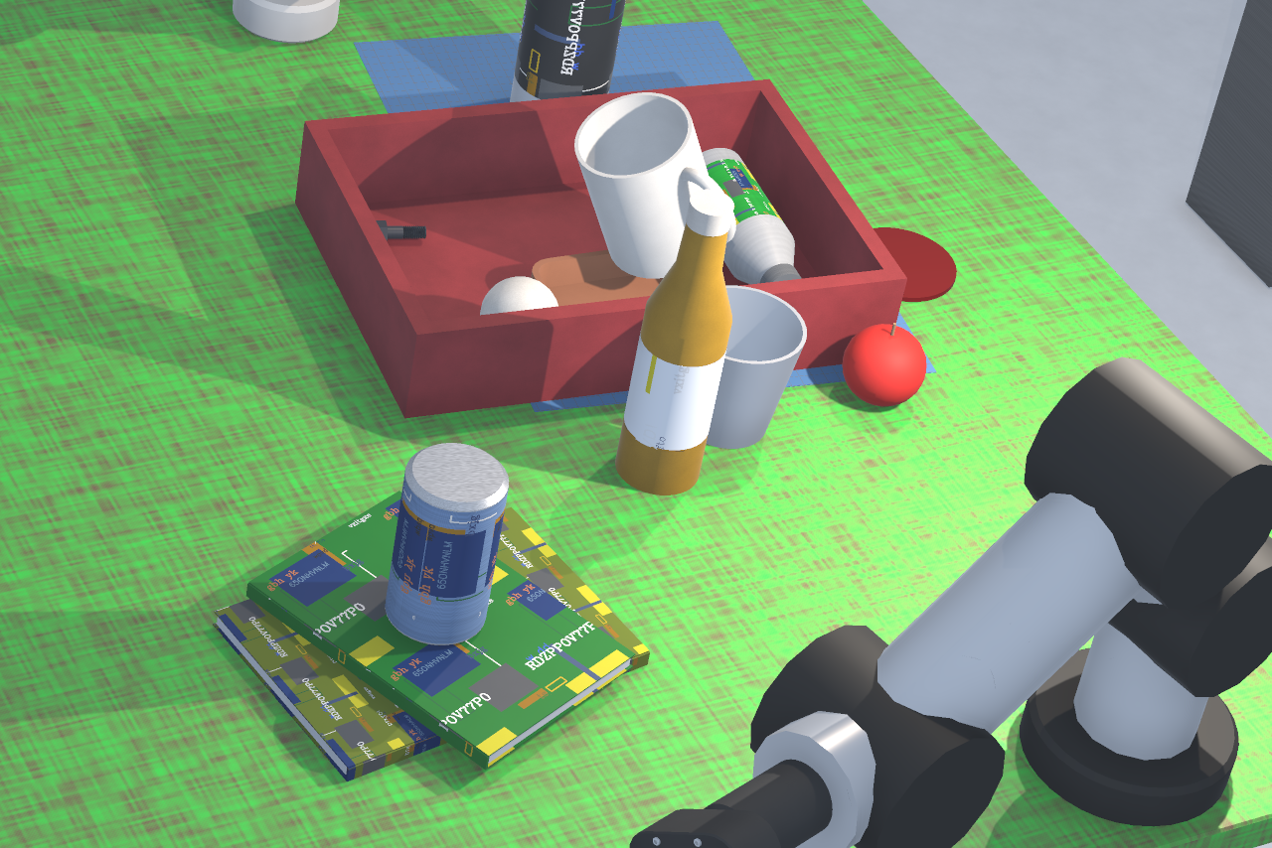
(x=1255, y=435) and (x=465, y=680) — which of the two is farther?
(x=1255, y=435)

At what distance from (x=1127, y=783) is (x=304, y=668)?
0.532m

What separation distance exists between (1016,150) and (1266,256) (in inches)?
13.90

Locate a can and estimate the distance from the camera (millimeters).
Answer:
(446, 543), 2275 millimeters

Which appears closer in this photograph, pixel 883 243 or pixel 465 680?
pixel 465 680

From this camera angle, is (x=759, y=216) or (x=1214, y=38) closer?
(x=759, y=216)

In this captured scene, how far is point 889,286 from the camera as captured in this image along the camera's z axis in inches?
104.03

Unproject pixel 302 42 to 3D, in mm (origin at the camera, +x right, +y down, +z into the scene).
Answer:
(-267, -306, 2897)

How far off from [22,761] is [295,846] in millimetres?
179

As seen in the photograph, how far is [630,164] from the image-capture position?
8.805ft

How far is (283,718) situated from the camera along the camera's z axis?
7.530 feet

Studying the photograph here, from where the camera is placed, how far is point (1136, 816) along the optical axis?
233.0 centimetres

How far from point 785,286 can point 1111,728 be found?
17.84 inches

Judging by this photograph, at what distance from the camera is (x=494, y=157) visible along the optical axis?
275.3cm

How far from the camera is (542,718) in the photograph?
2297mm

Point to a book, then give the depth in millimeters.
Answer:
(448, 683), 2309 millimeters

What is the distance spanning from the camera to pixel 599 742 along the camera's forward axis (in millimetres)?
2323

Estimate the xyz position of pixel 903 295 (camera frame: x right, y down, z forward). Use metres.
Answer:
(0.203, -0.098, 2.749)

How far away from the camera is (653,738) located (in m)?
2.334
